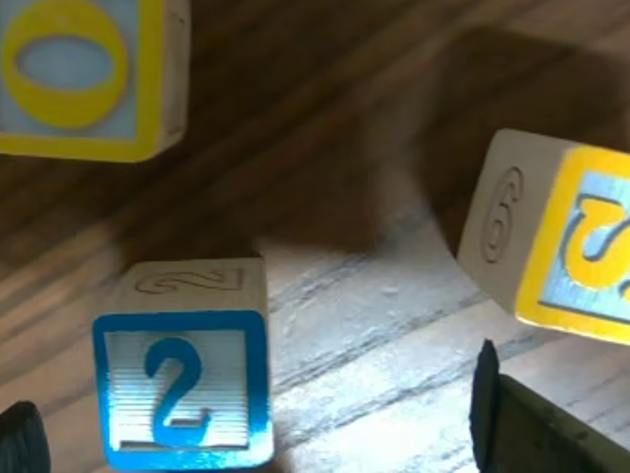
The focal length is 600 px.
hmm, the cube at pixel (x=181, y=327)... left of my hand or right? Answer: Left.
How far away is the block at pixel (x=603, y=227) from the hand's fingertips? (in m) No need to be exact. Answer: 0.07m.
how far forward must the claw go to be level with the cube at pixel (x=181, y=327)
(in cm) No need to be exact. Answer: 1cm.
